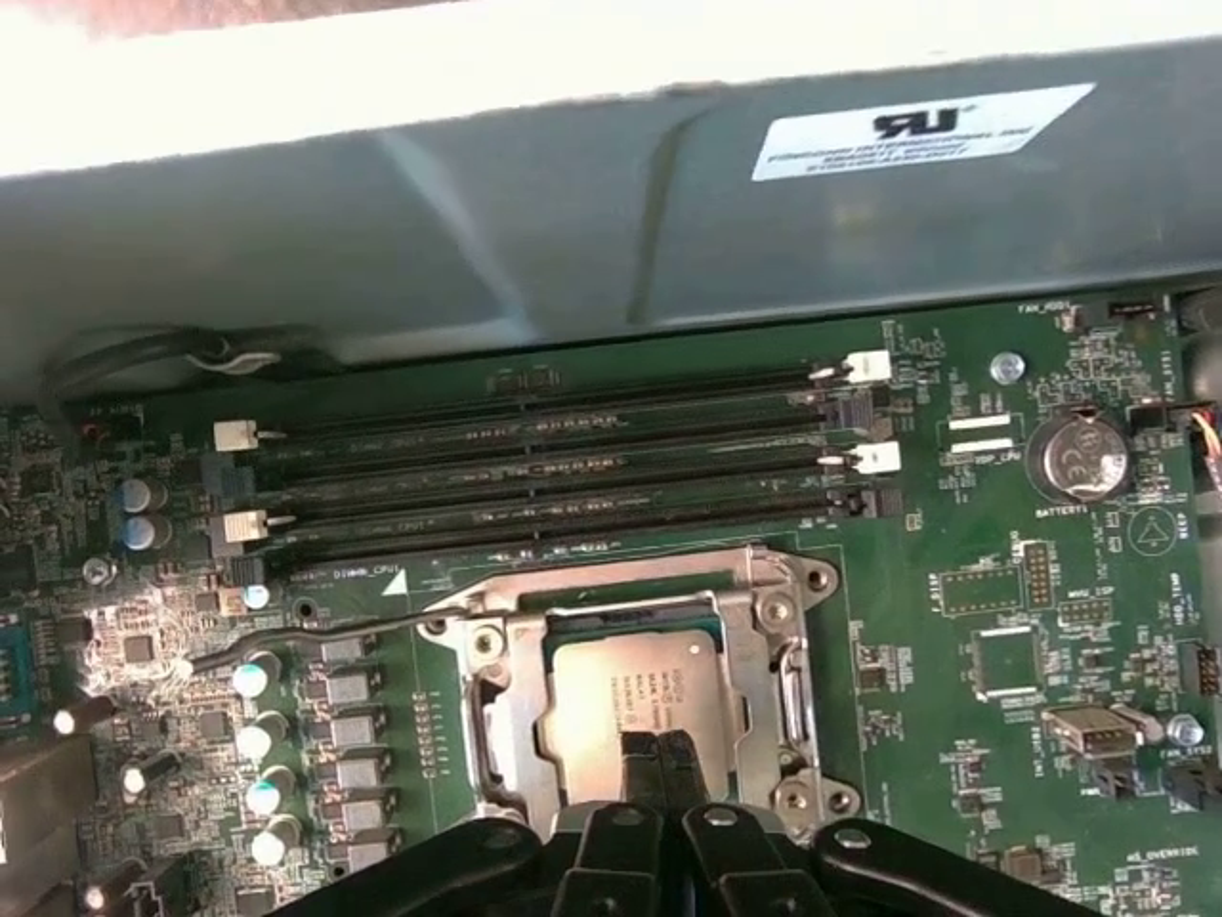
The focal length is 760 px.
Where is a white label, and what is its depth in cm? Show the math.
Location: (978, 125)
Edges: (763, 150), (1057, 117)
Apparent size = √((1057 - 763)² + (150 - 117)²) = 296 px
Real size ≈ 3.0 cm
Depth = focal length · real size / apparent size = 760 · 3.0 / 296 = 7.7 cm
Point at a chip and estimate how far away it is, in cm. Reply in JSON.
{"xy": [138, 648], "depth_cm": 18.4}
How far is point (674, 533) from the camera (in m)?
0.183
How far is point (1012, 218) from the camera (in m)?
0.116
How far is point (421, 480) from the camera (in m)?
0.183
